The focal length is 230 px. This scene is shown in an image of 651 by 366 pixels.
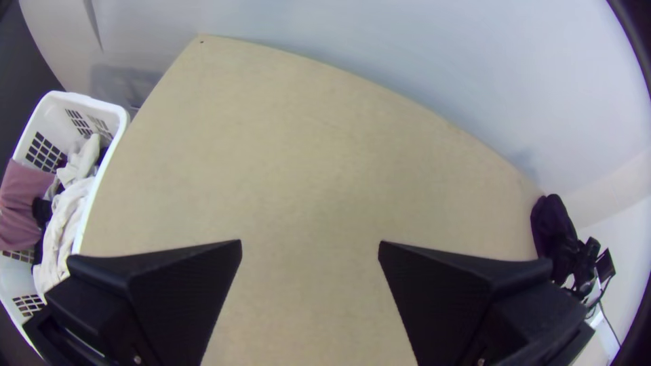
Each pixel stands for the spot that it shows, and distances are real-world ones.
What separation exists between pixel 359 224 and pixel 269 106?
229 millimetres

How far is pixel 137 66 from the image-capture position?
0.468 m

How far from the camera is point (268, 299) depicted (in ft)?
0.874

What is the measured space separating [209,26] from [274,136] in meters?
0.299

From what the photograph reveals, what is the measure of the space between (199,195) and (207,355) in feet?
0.709

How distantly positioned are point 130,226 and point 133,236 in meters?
0.016

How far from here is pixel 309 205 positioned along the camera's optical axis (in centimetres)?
31.8

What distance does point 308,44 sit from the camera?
393 millimetres

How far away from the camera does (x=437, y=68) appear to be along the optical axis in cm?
37.2

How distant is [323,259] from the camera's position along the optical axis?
0.980 ft

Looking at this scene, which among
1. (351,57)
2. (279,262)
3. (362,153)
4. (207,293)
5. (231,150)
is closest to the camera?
(207,293)

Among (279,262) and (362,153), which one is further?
(362,153)

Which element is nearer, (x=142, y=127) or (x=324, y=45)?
(x=142, y=127)

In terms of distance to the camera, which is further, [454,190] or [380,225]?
[454,190]

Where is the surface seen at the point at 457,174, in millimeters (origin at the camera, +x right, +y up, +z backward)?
(301, 26, -407)

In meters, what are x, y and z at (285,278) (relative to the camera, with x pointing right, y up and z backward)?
(-0.029, -0.115, -0.280)

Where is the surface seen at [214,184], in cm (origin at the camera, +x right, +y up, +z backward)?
(-12.7, 0.5, -29.7)

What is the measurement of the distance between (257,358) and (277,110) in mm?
362

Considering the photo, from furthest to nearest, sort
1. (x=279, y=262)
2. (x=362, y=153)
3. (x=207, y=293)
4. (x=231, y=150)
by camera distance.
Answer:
(x=362, y=153), (x=231, y=150), (x=279, y=262), (x=207, y=293)

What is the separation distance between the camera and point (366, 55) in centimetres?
39.2

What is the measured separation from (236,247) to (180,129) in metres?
0.289

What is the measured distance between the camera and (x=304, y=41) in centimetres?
38.8

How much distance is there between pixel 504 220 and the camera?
1.345ft
